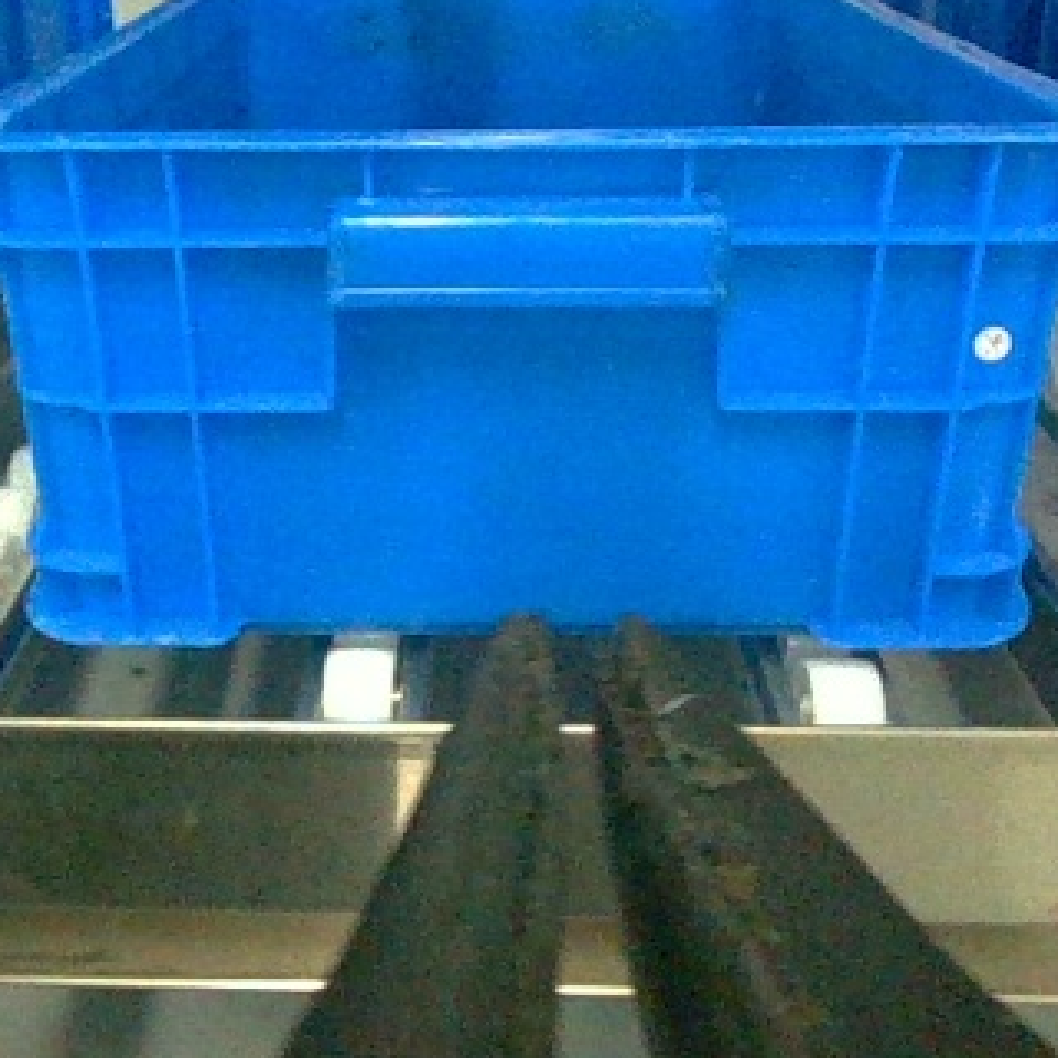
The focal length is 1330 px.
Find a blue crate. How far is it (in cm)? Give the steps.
Position in the image: (401, 276)
Edge pixels: (4, 297), (1055, 302)
Span in pixels = sqrt((1055 - 4)^2 + (302 - 297)^2) = 1051 px
Physical span: about 29.1 cm
Distance from the camera = focal length * physical span / span in pixels = 1330 * 29.1 / 1051 = 36.8 cm
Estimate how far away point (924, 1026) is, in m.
0.063
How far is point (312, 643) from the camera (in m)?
0.432
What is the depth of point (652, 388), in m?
0.373
